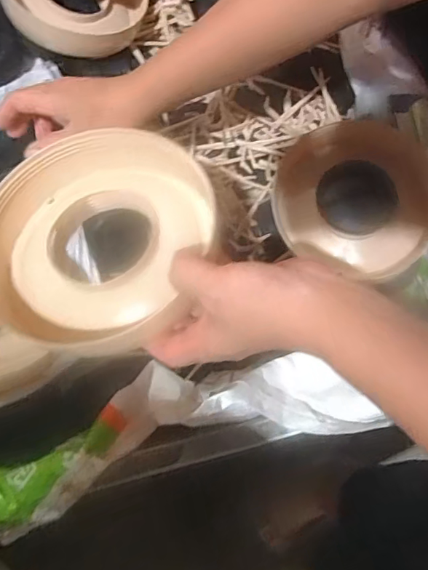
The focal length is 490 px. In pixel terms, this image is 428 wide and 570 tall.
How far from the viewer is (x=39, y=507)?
46.2 cm

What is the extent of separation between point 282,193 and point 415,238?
5.36 inches

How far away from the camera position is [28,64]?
568 mm

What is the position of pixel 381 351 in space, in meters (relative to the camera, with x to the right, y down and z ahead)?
(0.090, 0.033, 0.260)

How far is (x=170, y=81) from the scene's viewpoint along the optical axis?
1.251 ft

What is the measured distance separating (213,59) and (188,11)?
0.976 ft

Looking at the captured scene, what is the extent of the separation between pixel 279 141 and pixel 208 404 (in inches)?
12.91

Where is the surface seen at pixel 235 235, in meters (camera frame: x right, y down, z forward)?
(0.028, -0.062, 0.574)

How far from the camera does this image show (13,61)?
0.552 m

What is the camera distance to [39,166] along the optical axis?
1.217 feet

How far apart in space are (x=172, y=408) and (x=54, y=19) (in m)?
0.426

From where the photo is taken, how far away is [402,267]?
0.456m

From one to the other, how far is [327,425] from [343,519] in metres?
0.089

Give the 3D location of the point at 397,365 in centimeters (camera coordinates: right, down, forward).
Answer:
(9.7, 4.0, 25.6)

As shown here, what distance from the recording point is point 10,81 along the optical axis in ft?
1.805

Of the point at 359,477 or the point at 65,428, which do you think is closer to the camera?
the point at 359,477

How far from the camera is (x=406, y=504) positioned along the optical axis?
0.437m

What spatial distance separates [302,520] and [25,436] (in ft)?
1.088

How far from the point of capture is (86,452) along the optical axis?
0.457 m
